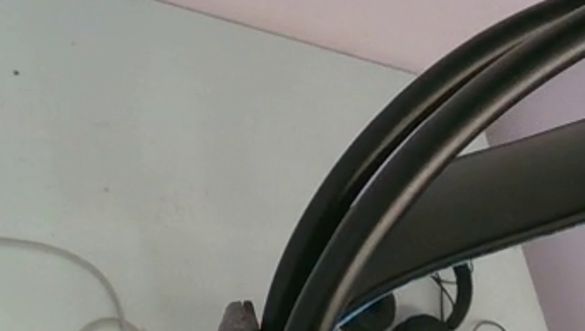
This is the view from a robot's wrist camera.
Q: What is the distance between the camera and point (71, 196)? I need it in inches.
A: Around 25.6 in
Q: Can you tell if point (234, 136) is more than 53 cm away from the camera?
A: Yes
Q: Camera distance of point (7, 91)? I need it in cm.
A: Around 66.7 cm
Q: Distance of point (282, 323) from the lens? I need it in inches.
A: Around 4.2 in
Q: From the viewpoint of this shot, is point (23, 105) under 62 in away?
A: Yes
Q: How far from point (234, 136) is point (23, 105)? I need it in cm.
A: Around 22.1 cm
